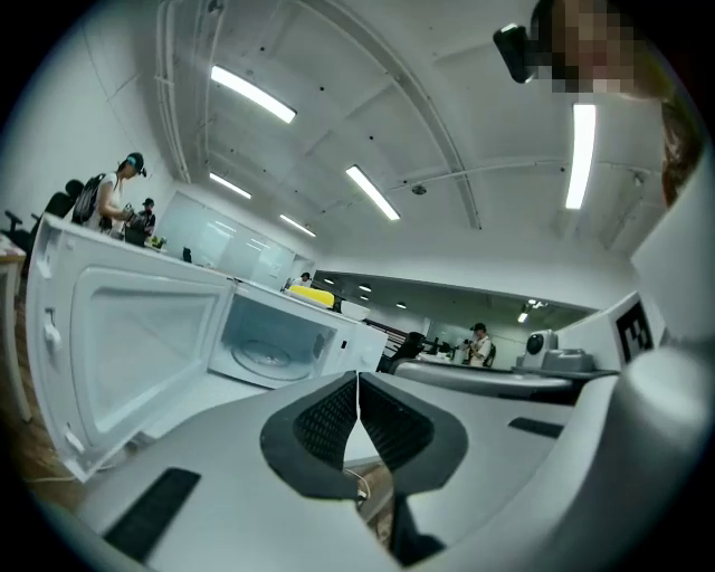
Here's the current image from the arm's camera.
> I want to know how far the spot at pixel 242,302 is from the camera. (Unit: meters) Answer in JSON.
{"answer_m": 0.52}
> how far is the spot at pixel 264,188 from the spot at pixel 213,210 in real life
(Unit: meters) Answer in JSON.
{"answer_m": 1.65}
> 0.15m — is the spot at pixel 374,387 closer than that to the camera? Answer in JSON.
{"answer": true}
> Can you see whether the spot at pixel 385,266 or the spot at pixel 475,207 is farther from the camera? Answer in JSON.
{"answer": "spot at pixel 385,266"}
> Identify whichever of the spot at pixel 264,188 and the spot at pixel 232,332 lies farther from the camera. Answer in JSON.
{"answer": "spot at pixel 264,188"}
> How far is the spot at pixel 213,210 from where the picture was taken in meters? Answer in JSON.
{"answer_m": 3.79}
